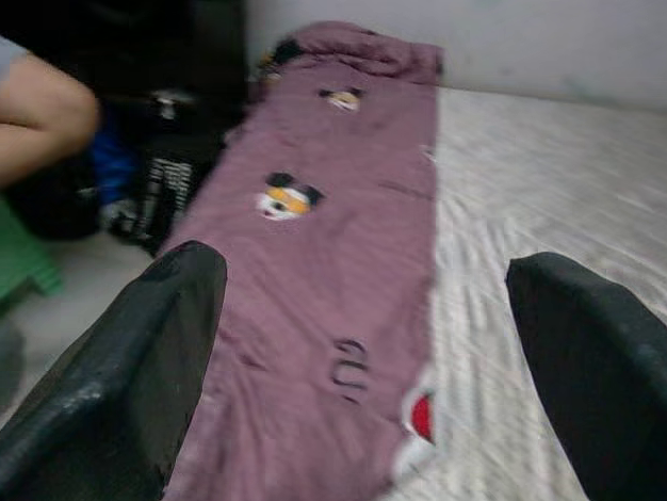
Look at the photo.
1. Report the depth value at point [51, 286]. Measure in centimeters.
108.4
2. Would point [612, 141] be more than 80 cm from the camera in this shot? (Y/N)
Y
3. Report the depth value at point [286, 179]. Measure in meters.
0.821
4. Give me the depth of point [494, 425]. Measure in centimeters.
48.7
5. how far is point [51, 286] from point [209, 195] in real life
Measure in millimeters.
600
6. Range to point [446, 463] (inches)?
17.8
